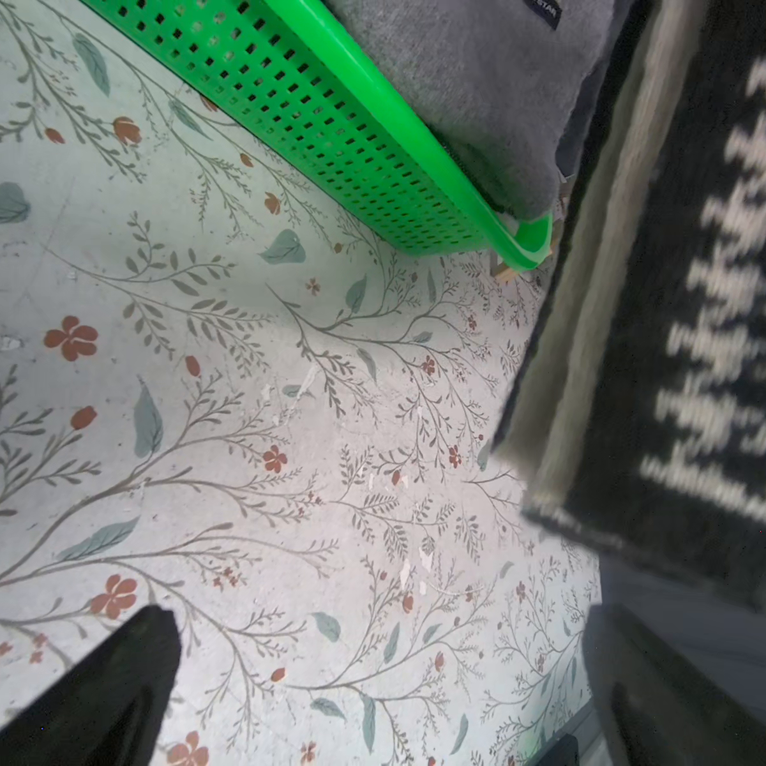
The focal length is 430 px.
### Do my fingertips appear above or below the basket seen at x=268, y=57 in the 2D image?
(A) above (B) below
(B) below

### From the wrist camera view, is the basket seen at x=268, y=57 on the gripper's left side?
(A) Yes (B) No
(A) Yes

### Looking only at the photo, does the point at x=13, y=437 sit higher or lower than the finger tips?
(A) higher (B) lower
(A) higher

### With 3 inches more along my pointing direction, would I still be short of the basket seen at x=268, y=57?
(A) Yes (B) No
(A) Yes

